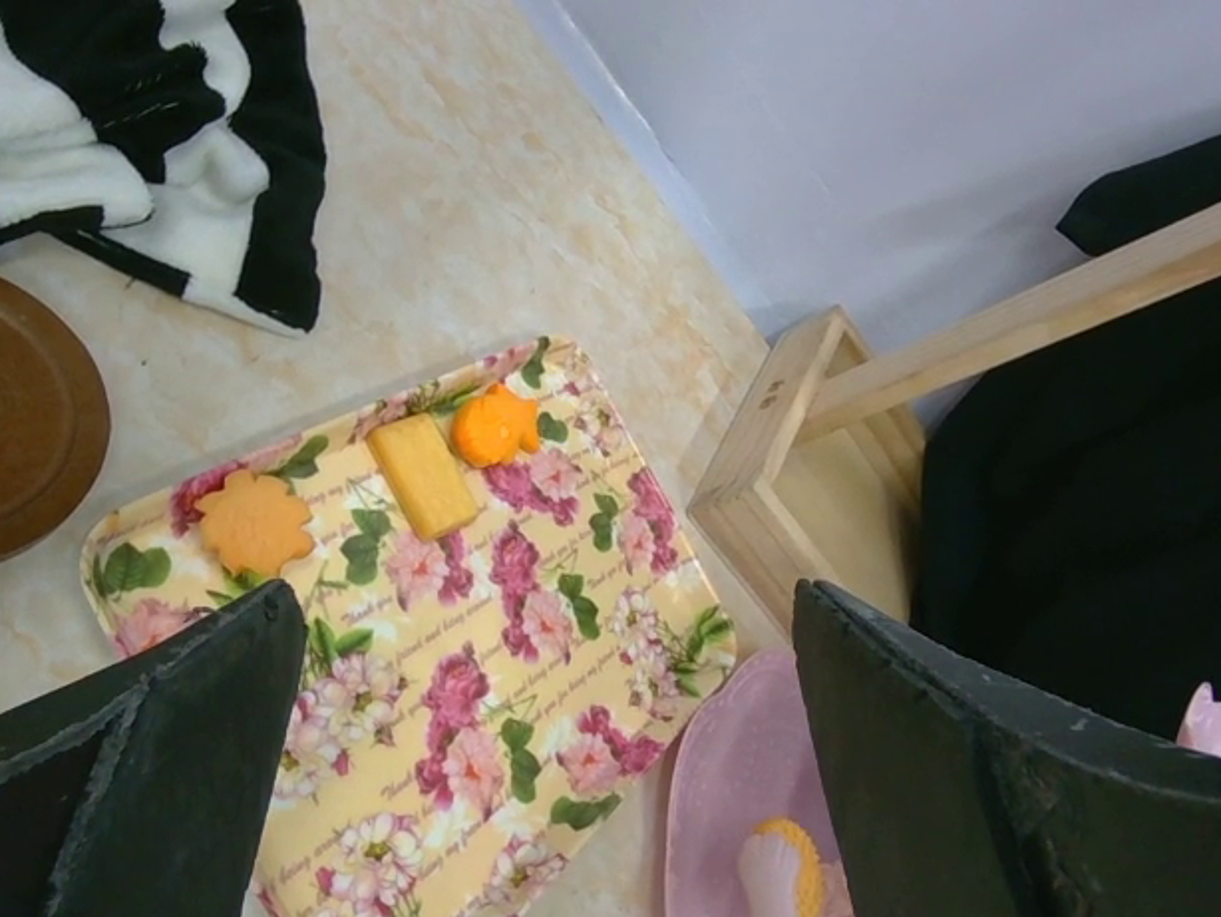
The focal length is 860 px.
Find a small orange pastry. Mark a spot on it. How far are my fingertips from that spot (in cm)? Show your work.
Where the fingertips would meet: at (543, 591), depth ≈ 14.9 cm
Small orange pastry: at (496, 432), depth ≈ 41.8 cm
Forward = object depth - fingertip depth = 41.8 - 14.9 = 26.9 cm
Right of the fingertips ≈ -2.3 cm
Down from the fingertips ≈ -4.2 cm
Straight-line distance = sqrt(forward^2 + right^2 + down^2) = sqrt(26.9^2 + (-2.3)^2 + (-4.2)^2) = 27.3 cm
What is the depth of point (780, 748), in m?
0.50
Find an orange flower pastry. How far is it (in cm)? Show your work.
Pixel: (257, 516)
Edges: (220, 558), (291, 492)
Size in the image = sqrt((291 - 220)^2 + (558 - 492)^2) = 97 px
Real size ≈ 3.8 cm
Distance from the camera = focal length * real size / size in the image = 860 * 3.8 / 97 = 33.7 cm
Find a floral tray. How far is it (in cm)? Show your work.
Pixel: (520, 645)
Edges: (311, 431), (558, 869)
Size in the image = sqrt((558 - 311)^2 + (869 - 431)^2) = 503 px
Real size ≈ 21.6 cm
Distance from the camera = focal length * real size / size in the image = 860 * 21.6 / 503 = 36.9 cm
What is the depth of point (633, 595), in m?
0.47
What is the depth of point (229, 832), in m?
0.11
